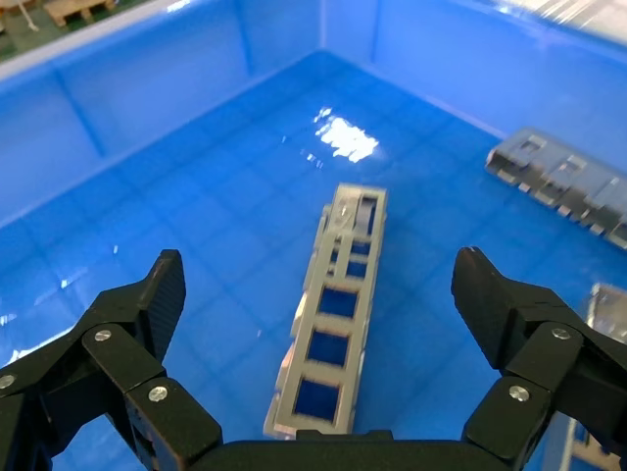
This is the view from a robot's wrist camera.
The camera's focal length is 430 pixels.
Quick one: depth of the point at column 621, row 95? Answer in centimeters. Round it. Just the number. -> 23
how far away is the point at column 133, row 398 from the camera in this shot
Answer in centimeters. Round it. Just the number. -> 8
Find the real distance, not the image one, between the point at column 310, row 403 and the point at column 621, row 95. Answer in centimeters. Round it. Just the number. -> 22
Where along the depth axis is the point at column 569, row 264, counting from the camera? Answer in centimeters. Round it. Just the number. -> 23
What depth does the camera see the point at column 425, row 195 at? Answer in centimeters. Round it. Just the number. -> 26
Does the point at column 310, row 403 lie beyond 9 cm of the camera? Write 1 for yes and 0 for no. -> 1
